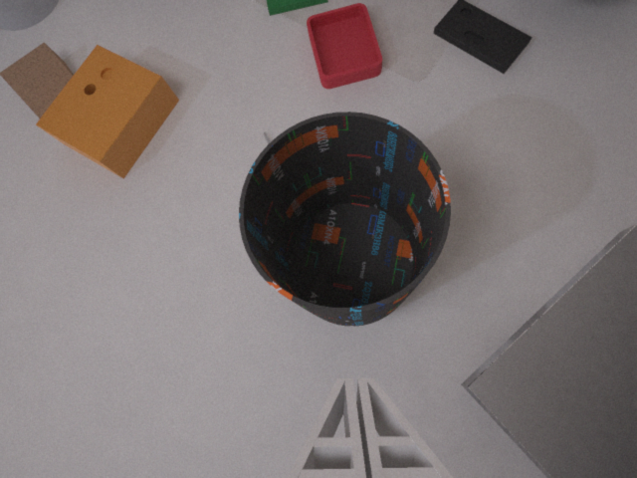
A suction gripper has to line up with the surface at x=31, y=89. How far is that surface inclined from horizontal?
34°
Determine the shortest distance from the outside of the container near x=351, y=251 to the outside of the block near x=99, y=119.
17 cm
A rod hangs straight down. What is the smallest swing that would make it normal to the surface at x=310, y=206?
89°
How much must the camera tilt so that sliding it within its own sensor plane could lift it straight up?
74°
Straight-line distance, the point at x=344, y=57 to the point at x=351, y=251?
18 cm
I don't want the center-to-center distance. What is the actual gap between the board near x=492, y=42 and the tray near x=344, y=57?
5 cm
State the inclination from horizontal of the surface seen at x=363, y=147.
89°
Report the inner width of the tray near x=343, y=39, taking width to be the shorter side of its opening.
5 cm
